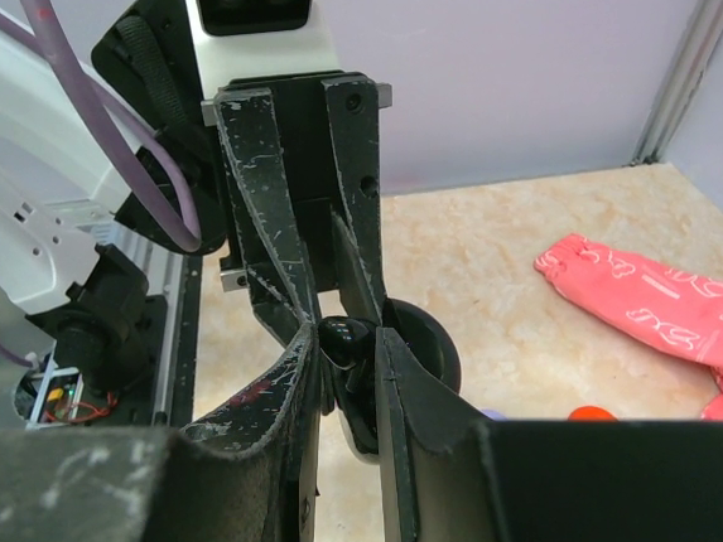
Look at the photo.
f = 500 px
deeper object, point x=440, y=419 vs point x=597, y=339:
point x=597, y=339
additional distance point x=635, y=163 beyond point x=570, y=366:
30.6 cm
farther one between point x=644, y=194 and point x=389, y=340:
point x=644, y=194
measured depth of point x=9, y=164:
65.4 cm
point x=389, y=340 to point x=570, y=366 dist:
43.9 cm
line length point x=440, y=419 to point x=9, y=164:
76.7 cm
